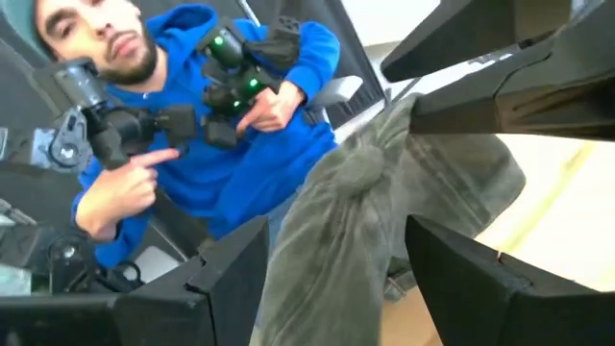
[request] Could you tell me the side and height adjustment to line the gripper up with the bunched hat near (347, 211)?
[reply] 0.002 meters right, then 0.006 meters up.
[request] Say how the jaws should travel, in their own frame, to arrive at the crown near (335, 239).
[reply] 0.002 meters left, then 0.002 meters down, then 0.005 meters back.
